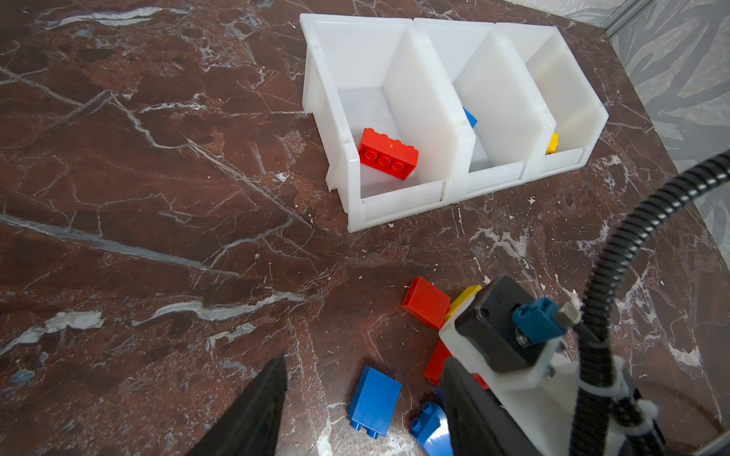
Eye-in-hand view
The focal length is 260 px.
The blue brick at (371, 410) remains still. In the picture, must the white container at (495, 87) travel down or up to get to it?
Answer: down
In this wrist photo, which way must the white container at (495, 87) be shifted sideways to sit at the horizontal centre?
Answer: left
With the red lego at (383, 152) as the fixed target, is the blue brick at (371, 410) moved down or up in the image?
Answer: up
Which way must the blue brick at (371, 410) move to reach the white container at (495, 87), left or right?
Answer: right
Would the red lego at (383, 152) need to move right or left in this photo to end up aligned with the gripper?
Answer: left
